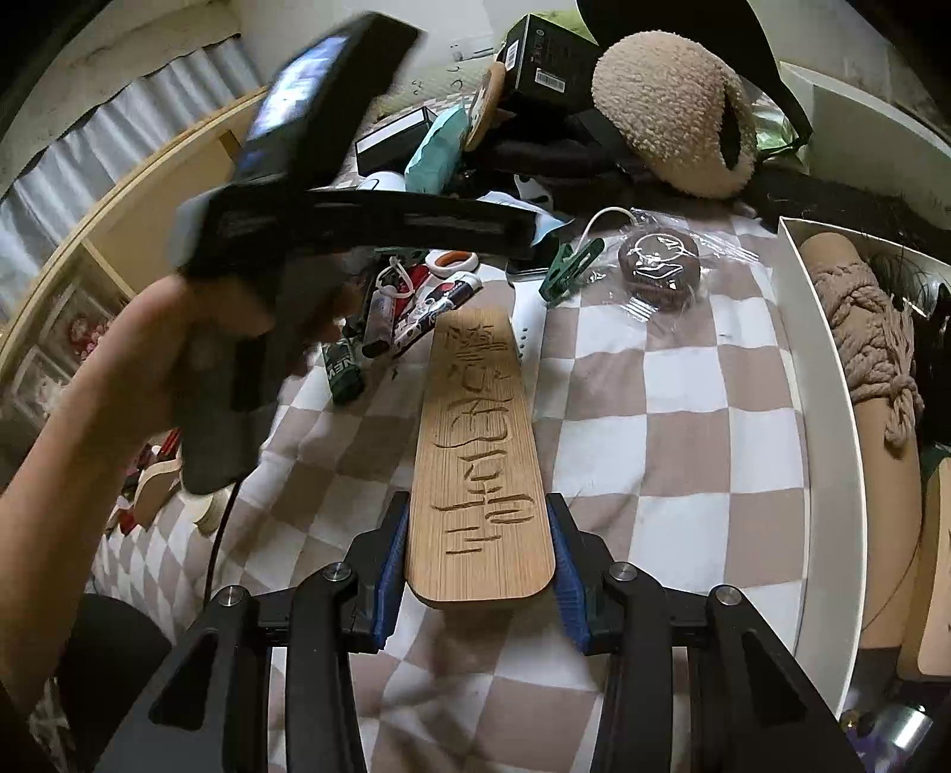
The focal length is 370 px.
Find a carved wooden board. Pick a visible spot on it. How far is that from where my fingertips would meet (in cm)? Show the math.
Where the fingertips would meet: pixel (482, 510), depth ≈ 12.9 cm
Carved wooden board: pixel (480, 538), depth ≈ 9.9 cm
Ahead = object depth - fingertip depth = 9.9 - 12.9 = -3.0 cm
Right of the fingertips ≈ -0.1 cm
Down from the fingertips ≈ 0.0 cm
Straight-line distance = √(ahead² + right² + down²) = √((-3.0)² + (-0.1)² + 0.0²) = 3.0 cm
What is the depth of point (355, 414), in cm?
21.0
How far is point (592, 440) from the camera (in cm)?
15.1
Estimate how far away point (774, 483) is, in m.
0.111
